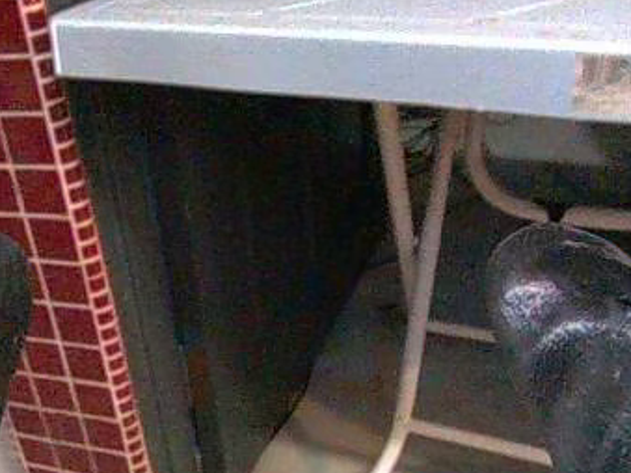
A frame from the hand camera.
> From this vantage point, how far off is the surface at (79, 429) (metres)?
0.793
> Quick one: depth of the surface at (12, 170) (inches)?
24.8
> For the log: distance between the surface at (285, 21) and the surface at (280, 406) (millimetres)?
732
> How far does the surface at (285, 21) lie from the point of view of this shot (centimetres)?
50.2
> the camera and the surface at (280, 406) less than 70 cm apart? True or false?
false
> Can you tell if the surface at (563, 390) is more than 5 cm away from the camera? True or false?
true
